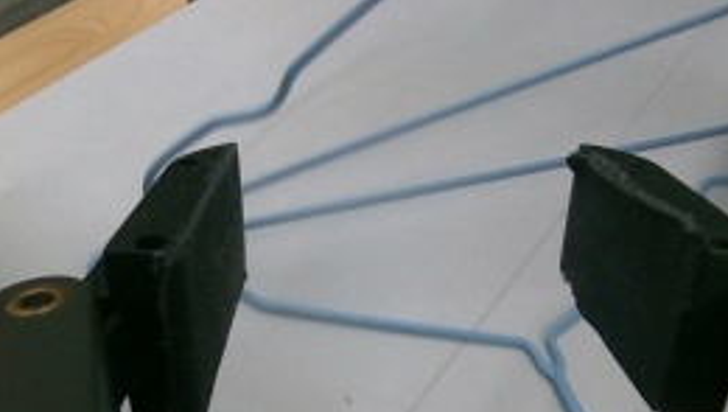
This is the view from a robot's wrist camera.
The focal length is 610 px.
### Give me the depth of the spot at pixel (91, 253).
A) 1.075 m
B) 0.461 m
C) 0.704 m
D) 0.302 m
D

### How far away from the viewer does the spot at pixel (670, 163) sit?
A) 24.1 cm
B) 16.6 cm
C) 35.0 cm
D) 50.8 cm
C

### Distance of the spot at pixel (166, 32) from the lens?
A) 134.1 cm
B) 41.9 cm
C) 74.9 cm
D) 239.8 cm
B

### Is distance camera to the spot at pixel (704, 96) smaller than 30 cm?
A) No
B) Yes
A

